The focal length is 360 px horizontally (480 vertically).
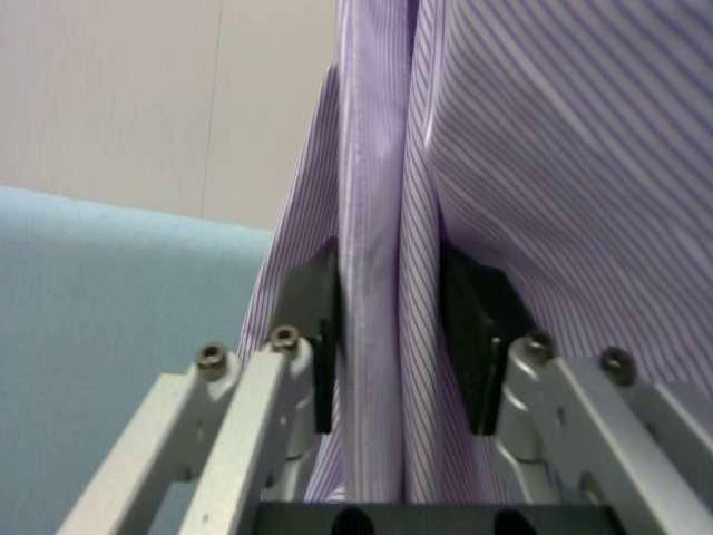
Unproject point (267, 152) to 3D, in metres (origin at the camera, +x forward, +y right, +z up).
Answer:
(0.608, -0.145, 0.148)

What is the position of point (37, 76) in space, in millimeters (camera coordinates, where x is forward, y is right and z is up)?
(468, -413, 189)

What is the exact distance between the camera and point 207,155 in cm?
56.7

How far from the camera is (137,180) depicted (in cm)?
52.9

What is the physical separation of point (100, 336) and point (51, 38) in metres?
0.30

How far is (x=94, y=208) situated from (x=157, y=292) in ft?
0.36

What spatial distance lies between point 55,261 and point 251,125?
30.3 cm

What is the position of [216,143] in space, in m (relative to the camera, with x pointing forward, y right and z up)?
(0.571, -0.218, 0.150)

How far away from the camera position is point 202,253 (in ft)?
1.63

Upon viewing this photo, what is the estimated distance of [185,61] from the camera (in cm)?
54.1

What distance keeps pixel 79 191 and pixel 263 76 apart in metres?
0.30

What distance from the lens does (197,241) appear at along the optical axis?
0.50 metres

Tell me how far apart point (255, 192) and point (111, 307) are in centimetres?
24.6

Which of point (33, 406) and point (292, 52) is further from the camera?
point (292, 52)

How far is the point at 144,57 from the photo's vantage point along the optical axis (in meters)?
0.52

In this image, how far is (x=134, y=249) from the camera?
46.2cm

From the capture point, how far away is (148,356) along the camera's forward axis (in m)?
0.48

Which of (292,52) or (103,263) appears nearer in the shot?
(103,263)

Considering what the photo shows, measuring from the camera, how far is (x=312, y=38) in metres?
0.62

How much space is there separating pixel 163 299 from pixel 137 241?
64mm
